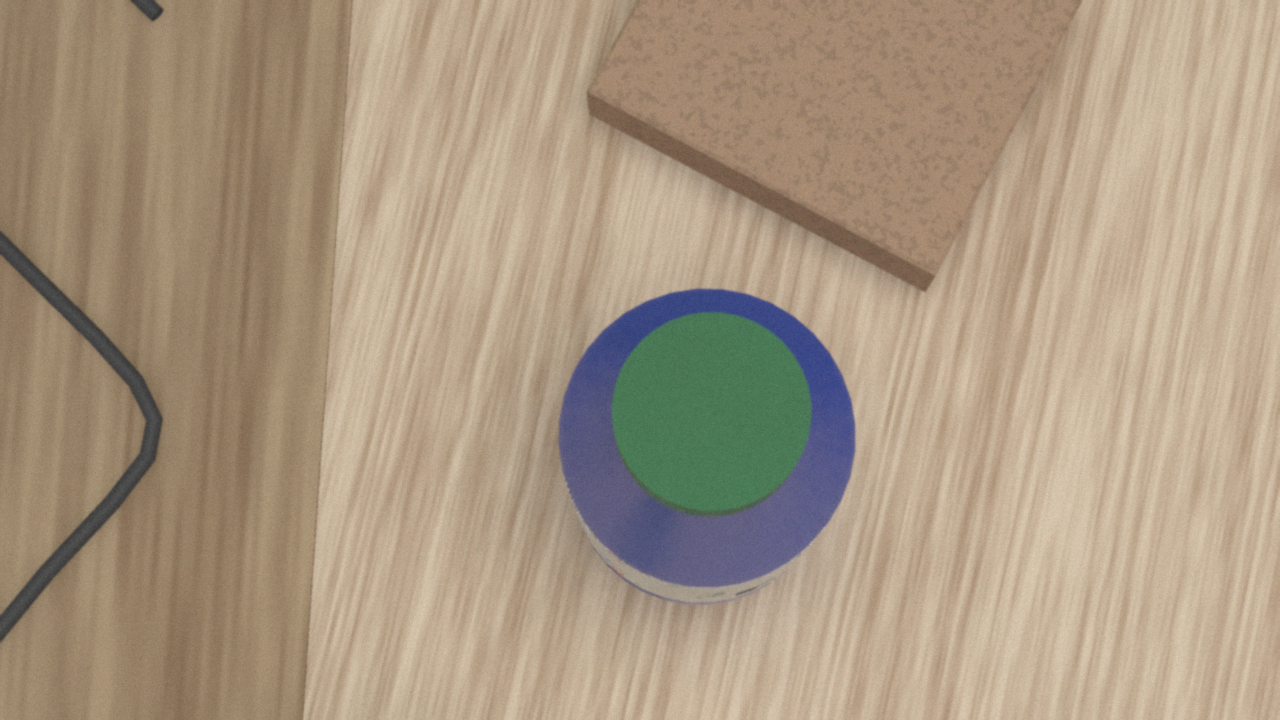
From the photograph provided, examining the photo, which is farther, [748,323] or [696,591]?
[696,591]

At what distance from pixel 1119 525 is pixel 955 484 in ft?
0.106

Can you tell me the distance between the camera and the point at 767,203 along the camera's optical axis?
0.545m

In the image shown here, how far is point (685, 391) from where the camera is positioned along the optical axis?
425mm

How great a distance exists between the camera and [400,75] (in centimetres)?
55.5

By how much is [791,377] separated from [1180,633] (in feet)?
0.487

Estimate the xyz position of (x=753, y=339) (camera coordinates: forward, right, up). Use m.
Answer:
(0.426, 0.017, 0.003)

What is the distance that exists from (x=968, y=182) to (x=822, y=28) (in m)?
0.040

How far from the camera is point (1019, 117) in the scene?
1.743 ft

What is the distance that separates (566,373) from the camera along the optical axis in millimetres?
547

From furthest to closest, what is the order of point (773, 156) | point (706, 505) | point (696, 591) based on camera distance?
point (773, 156) > point (696, 591) > point (706, 505)

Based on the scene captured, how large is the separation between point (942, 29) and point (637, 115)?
0.060 metres

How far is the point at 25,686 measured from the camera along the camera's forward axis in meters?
0.538

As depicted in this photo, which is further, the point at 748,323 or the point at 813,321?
the point at 813,321

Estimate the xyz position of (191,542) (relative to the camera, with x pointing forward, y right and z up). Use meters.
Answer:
(0.541, -0.086, -0.035)

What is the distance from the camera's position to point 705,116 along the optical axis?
53.1cm

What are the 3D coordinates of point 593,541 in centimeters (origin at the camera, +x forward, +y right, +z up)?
(50.2, -0.8, -3.2)

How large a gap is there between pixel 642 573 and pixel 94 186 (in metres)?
0.150

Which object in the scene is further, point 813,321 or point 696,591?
point 813,321

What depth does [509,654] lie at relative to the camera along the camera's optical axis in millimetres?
540

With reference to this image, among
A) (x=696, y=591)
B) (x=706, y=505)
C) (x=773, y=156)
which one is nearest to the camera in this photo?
(x=706, y=505)

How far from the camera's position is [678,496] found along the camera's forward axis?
42.4 cm

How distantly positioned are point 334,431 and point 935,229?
0.121m
